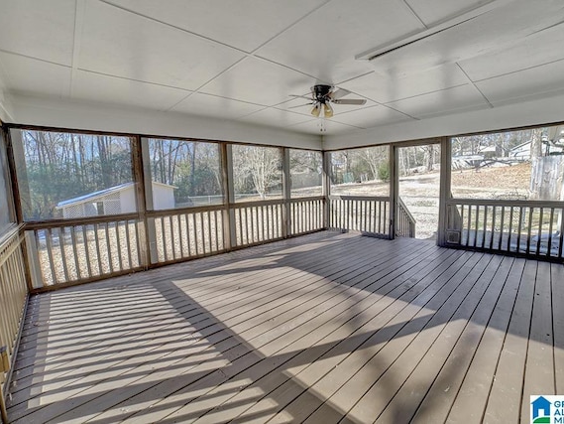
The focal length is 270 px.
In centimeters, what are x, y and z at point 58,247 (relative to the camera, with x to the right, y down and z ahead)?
(-282, 45, 350)

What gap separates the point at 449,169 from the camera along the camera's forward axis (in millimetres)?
4662

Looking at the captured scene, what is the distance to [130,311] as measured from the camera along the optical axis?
107 inches

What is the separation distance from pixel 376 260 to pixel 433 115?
8.73ft

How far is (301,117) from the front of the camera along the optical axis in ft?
14.6

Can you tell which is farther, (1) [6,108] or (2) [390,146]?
(2) [390,146]

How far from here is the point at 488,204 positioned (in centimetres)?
435

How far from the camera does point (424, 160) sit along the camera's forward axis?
577 cm

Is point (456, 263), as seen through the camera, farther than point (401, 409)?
Yes

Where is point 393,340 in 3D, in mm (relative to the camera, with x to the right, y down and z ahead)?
(857, 985, 2072)

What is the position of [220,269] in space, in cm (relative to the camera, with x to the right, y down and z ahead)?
(-88, 83, 392)

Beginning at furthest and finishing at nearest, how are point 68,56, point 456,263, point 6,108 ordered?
1. point 456,263
2. point 6,108
3. point 68,56

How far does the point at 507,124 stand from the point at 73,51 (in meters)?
5.30

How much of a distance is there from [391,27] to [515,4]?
69cm

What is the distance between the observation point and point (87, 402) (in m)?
1.60

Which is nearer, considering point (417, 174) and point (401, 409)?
point (401, 409)

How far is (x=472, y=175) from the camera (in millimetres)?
4499

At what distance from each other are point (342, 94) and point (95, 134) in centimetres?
321

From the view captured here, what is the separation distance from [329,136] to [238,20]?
484cm

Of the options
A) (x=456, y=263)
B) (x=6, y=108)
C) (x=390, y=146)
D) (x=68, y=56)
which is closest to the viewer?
(x=68, y=56)

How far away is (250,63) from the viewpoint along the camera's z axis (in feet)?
7.86

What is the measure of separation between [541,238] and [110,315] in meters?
5.70

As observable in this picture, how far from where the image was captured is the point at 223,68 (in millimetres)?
2499
